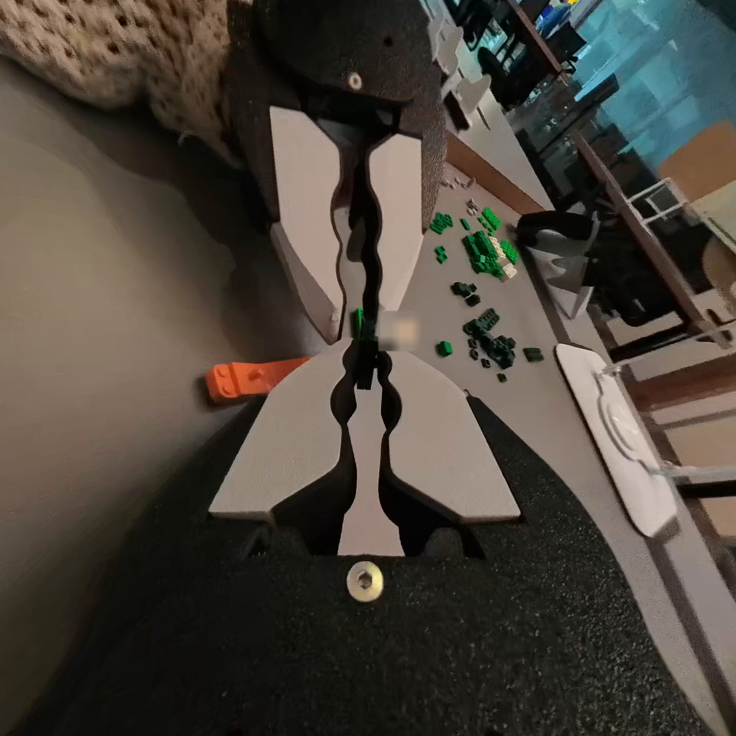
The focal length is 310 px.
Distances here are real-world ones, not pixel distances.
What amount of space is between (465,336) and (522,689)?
26.2cm

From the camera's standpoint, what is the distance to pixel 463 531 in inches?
2.42

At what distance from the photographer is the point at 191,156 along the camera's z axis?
186 mm

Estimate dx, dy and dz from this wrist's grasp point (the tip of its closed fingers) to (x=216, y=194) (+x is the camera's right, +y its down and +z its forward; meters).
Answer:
(-0.091, -0.094, 0.042)

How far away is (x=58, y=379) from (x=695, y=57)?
17.949 feet

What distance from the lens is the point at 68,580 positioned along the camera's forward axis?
0.094 m

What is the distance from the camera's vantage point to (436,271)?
0.301 meters

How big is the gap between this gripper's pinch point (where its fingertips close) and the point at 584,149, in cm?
221.0

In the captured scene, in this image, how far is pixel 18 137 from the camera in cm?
13.6

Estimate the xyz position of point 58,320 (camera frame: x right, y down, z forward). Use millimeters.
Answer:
(-118, -18, 118)

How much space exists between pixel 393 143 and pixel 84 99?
0.537 ft

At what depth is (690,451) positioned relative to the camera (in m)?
2.775

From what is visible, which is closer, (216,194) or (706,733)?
(706,733)

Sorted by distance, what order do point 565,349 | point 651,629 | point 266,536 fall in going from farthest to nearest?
1. point 565,349
2. point 651,629
3. point 266,536

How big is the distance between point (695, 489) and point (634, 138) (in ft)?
13.825

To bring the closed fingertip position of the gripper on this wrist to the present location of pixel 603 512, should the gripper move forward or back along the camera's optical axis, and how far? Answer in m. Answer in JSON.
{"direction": "forward", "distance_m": 0.153}

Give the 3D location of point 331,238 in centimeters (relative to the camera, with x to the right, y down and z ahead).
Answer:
(-1.5, -5.4, 12.9)

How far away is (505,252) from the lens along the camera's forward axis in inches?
16.72

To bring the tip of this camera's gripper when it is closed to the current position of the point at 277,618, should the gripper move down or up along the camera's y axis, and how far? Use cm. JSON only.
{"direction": "down", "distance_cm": 4.6}

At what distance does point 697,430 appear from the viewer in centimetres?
274.4

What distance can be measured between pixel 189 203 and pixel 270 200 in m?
0.086

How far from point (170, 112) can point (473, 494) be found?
8.95 inches

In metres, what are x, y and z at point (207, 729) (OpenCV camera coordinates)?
(-0.019, 0.043, 0.036)

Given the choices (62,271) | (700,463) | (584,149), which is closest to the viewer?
(62,271)

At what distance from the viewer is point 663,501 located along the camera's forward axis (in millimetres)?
381

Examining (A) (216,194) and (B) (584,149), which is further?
(B) (584,149)

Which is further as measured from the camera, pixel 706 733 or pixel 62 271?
pixel 62 271
